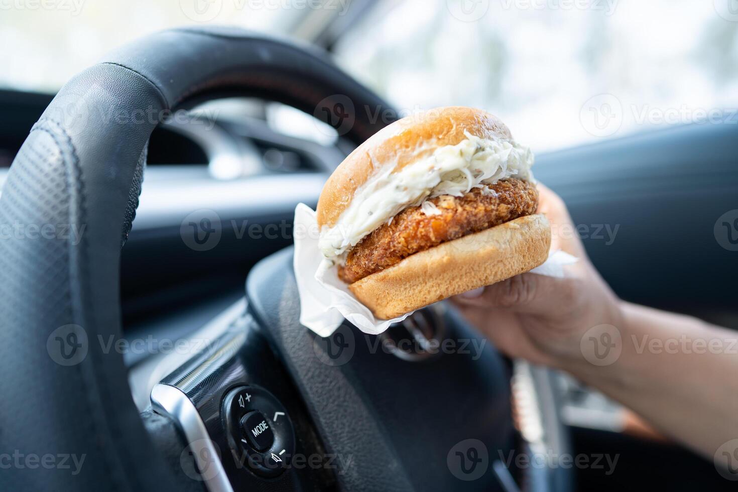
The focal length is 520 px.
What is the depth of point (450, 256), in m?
0.221
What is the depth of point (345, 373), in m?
0.255
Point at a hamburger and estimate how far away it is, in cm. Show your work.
Position in the image: (431, 211)
Edges: (323, 253), (530, 173)
Apparent size = √((530 − 323)² + (253 − 173)²) = 222 px
Actual size ≈ 10.0 cm
Depth = focal length × actual size / apparent size = 520 × 10.0 / 222 = 23.4 cm
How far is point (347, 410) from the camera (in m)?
0.248
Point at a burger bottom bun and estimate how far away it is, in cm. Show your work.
Position in the image: (456, 267)
Edges: (362, 301), (550, 233)
Apparent size = √((550 − 362)² + (301 − 233)²) = 200 px
Actual size ≈ 8.9 cm
Depth = focal length × actual size / apparent size = 520 × 8.9 / 200 = 23.1 cm
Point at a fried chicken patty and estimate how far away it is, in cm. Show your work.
Position in the image: (439, 226)
Edges: (339, 268), (535, 187)
Apparent size = √((535 − 339)² + (268 − 187)²) = 212 px
Actual size ≈ 9.8 cm
Depth = focal length × actual size / apparent size = 520 × 9.8 / 212 = 24.0 cm
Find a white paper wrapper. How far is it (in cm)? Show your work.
Position in the image: (337, 294)
Edges: (296, 281), (576, 261)
Apparent size = √((576 − 296)² + (281 − 261)²) = 281 px
Actual size ≈ 14.3 cm
Depth = focal length × actual size / apparent size = 520 × 14.3 / 281 = 26.5 cm
